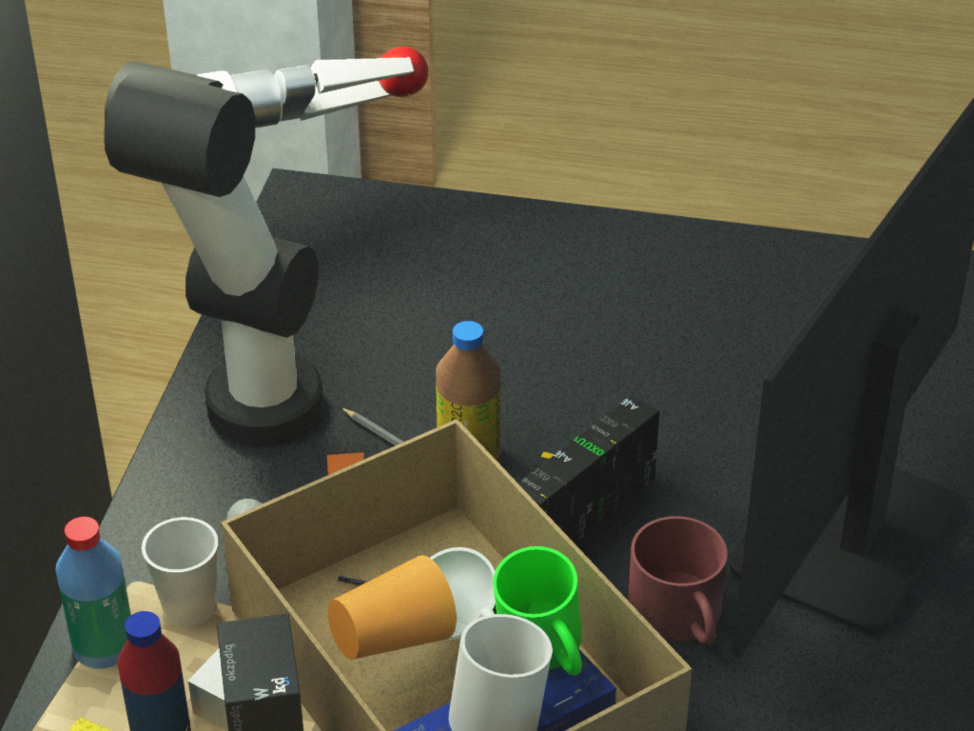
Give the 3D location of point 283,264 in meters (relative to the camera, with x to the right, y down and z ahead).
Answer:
(-0.202, -0.101, 2.006)

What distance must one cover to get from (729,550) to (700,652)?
0.455ft

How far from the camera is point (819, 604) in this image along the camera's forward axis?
1.946 meters

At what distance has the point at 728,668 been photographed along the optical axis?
1899mm

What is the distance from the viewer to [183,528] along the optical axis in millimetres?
1929

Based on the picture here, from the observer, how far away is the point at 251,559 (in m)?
1.839

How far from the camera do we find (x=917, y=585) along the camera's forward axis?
197.8 centimetres

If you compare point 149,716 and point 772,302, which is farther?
point 772,302

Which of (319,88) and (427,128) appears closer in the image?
(319,88)

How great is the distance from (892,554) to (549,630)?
425mm

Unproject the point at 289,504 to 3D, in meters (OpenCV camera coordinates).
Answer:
(-0.187, 0.132, 1.908)

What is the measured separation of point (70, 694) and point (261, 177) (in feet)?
5.647

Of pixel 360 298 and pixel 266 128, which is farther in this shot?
pixel 266 128

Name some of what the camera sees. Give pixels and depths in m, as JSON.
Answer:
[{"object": "mug", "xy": [540, 592], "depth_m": 1.835}]

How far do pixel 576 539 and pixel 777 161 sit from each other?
194.9 centimetres

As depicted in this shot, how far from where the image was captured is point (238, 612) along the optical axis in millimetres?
1938

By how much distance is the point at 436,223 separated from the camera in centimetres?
242.5

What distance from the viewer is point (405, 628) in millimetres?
1781
